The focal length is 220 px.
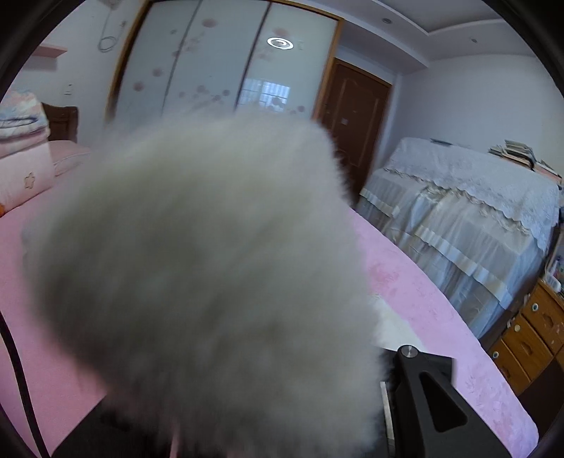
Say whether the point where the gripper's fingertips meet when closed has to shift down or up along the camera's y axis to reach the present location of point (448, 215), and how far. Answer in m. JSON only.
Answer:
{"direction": "up", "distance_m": 0.147}

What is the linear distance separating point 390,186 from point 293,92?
112.1 centimetres

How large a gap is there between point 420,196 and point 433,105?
1.16 meters

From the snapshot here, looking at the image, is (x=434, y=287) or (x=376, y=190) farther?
(x=376, y=190)

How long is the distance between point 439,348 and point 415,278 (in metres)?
0.21

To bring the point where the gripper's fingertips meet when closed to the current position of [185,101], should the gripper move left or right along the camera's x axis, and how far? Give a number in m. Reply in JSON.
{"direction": "left", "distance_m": 0.811}

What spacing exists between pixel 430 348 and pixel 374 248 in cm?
33.6

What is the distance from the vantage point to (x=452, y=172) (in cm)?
92.3

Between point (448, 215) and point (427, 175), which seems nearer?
point (448, 215)

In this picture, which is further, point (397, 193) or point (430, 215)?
point (397, 193)

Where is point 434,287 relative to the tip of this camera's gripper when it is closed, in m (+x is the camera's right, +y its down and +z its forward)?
(0.348, 0.078, 0.262)

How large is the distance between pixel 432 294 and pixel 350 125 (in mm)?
2444

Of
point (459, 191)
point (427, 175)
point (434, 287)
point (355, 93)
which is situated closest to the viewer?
point (434, 287)

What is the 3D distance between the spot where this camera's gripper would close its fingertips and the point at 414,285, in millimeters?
400

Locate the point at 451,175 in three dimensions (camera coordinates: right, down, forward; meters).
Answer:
(0.978, -0.354, 0.924)

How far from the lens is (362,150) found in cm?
240.8

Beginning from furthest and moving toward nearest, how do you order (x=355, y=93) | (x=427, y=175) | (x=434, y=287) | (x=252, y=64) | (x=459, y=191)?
(x=355, y=93) → (x=252, y=64) → (x=427, y=175) → (x=459, y=191) → (x=434, y=287)

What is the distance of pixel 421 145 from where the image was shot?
4.106ft

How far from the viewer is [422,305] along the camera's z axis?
0.33 metres

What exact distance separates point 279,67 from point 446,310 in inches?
77.76

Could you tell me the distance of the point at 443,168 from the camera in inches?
38.96

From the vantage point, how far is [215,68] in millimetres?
1370

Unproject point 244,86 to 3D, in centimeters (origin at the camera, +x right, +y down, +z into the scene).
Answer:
(-30.3, -127.7, 149.0)

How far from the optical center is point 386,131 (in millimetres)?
2164

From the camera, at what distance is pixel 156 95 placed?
139.9 cm

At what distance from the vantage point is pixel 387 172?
148.0 centimetres

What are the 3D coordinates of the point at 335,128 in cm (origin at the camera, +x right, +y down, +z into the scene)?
(64.3, -127.8, 226.6)
